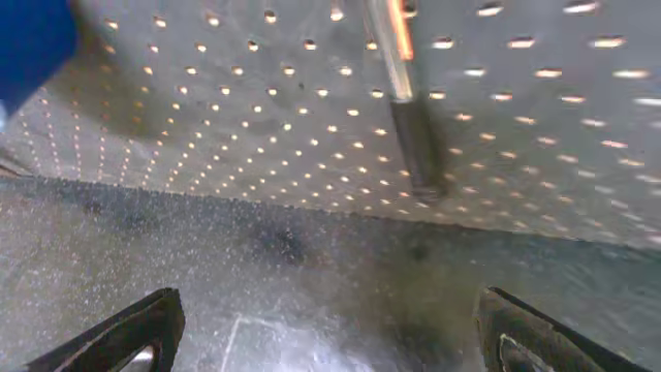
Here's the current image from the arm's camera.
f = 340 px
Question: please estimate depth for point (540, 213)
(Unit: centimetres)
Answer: around 20.8 centimetres

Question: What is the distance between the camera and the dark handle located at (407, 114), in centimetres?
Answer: around 15.5 centimetres

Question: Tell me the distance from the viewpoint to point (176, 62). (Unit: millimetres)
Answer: around 164 millimetres

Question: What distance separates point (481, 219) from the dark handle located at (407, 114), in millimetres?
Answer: around 116 millimetres

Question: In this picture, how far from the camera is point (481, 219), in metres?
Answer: around 0.231 metres

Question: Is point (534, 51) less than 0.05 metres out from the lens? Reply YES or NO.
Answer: NO

